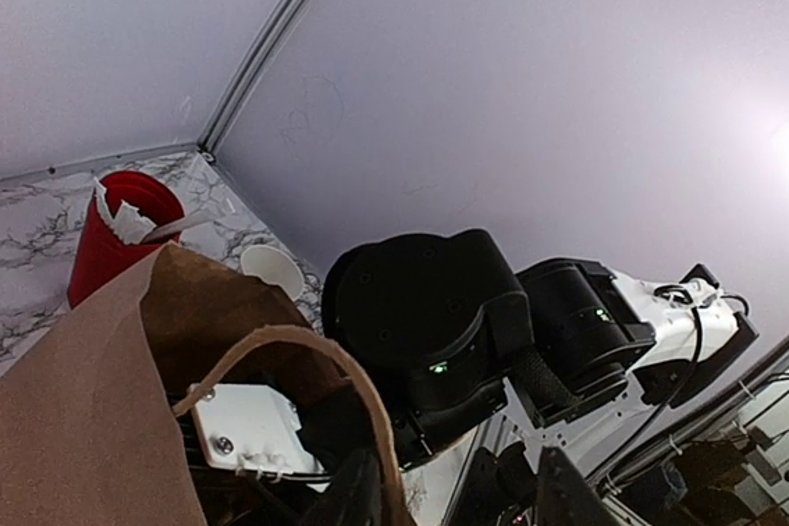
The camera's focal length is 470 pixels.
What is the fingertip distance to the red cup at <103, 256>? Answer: 426 millimeters
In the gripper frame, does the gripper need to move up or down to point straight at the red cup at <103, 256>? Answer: down
